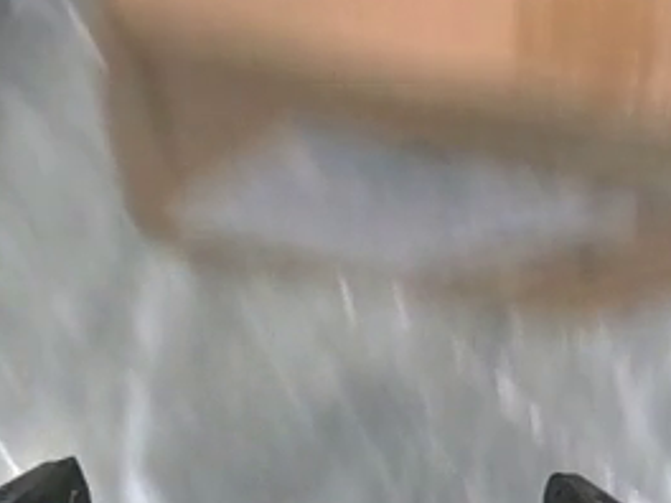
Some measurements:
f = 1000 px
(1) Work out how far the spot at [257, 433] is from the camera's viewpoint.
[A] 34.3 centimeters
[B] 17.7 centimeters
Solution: [A]
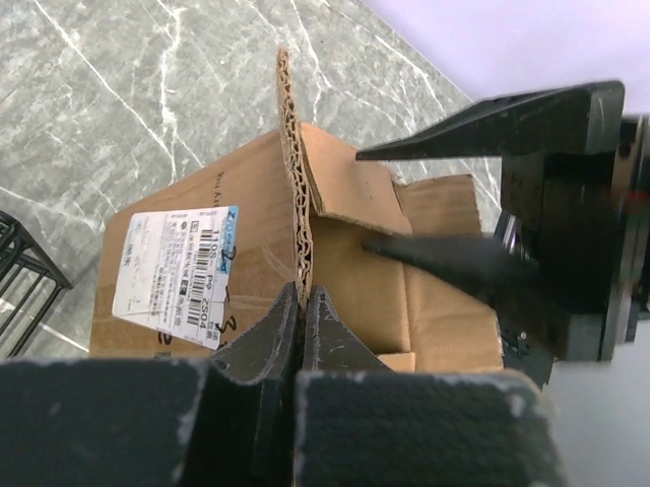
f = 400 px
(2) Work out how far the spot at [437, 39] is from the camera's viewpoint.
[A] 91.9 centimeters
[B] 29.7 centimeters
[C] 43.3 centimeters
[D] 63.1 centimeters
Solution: [D]
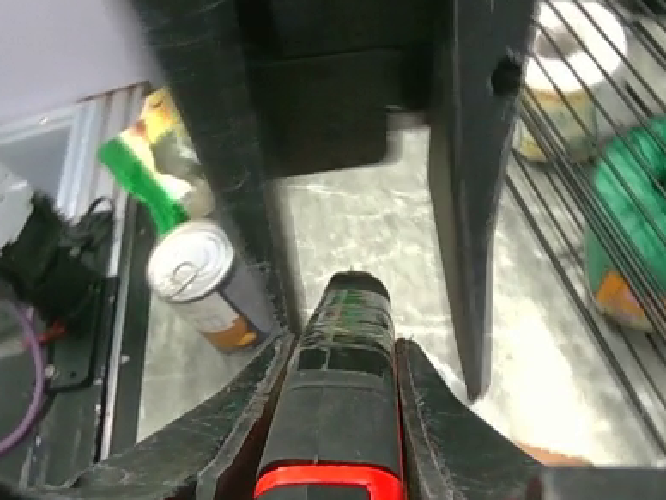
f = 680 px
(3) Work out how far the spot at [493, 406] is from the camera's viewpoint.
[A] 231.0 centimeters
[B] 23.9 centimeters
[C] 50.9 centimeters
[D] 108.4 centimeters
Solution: [C]
